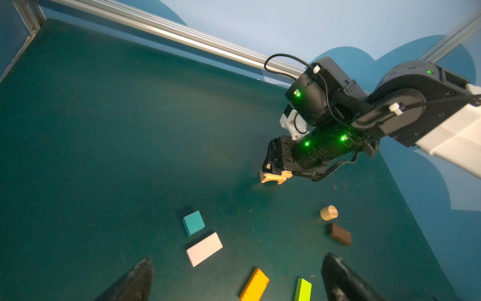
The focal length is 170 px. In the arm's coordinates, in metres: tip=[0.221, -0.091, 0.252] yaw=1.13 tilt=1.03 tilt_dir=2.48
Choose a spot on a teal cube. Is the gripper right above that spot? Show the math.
Teal cube: at (194, 225)
Going straight down, the gripper lands at: (186, 269)
Error right in the picture ≈ 0.002 m
Error up in the picture ≈ 0.064 m
Picture right, in the arm's axes = (cos(yaw), sin(yaw)) = (cos(1.13), sin(1.13)) = (0.427, 0.904)
Picture up, in the arm's axes = (-sin(yaw), cos(yaw)) = (-0.904, 0.427)
Move = error right × picture right + error up × picture up = 0.002 × (0.427, 0.904) + 0.064 × (-0.904, 0.427) = (-0.057, 0.029) m
New position = tip + move = (0.221, -0.091) + (-0.057, 0.029) = (0.164, -0.062) m
Distance to move = √((-0.057)² + 0.029²) = 0.064 m
Lined up (within 0.02 m)? 0.064 ≥ 0.02, so no
